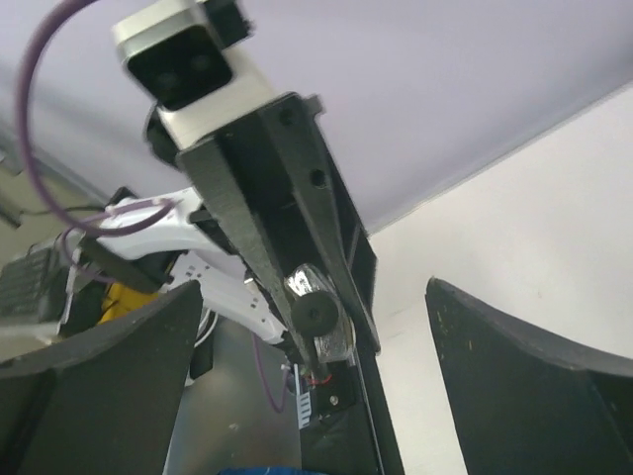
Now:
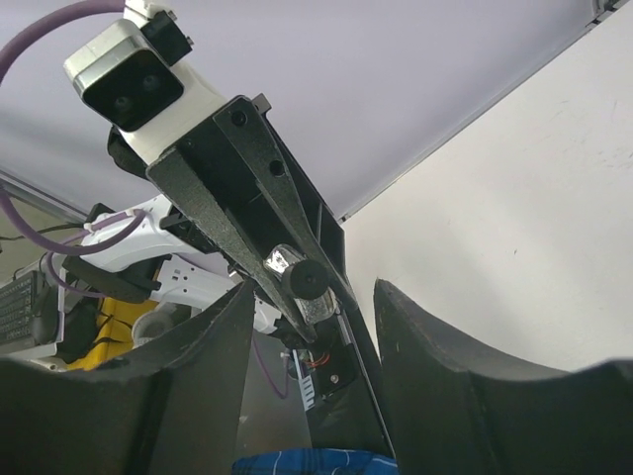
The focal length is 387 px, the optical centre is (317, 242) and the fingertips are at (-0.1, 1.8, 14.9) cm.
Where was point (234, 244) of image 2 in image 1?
[256, 253]
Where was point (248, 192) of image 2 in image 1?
[282, 198]
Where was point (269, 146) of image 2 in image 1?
[314, 154]
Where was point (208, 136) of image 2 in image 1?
[250, 130]
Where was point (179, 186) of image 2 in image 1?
[209, 179]
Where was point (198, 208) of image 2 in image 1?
[224, 206]
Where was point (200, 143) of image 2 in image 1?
[240, 137]
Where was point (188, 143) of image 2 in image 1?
[228, 135]
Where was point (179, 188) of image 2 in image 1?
[209, 181]
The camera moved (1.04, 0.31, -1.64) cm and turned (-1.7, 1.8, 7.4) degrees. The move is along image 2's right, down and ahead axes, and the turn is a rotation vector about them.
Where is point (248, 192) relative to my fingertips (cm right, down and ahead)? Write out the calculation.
In image 1: (282, 198)
Lens distortion: small
Corrected for the turn = (282, 198) rotated by (1.7, -1.8, -7.4) degrees = (263, 192)
Parallax in x = 263 - 248 = 15 px
Pixels from centre = 263 - 317 = -54 px
Depth = (focal length * move right - pixels from centre * move ahead) / parallax = (387 * 1.04 - (-54) * (-1.64)) / 15 = (402.48 - 88.56) / 15 = 313.92 / 15 = 20.9 cm
Right of the camera = (x - centre x) * depth / focal length = (248 - 317) * 20.9 / 387 = -3.7 cm
Down from the camera = (y - centre y) * depth / focal length = (192 - 242) * 20.9 / 387 = -2.7 cm
From the fingertips = (right, down, depth) - fingertips = (-3.7, -2.7, 20.9) - (-0.1, 1.8, 14.9) = (-3.6, -4.5, 6.0) cm
If I closed now, would that point be between the fingertips? no
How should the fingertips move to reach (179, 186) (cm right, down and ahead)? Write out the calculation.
In image 1: (209, 179)
Lens distortion: small
Corrected for the turn = (209, 179) rotated by (1.7, -1.8, -7.4) degrees = (187, 182)
Parallax in x = 187 - 179 = 8 px, too small to triangulate
Estimated depth ~ 20.0 cm
Right of the camera = (x - centre x) * depth / focal length = (179 - 317) * 20.0 / 387 = -7.1 cm
Down from the camera = (y - centre y) * depth / focal length = (186 - 242) * 20.0 / 387 = -2.9 cm
From the fingertips = (right, down, depth) - fingertips = (-7.1, -2.9, 20.0) - (-0.1, 1.8, 14.9) = (-7.0, -4.7, 5.1) cm
If I closed now, would that point be between the fingertips? no
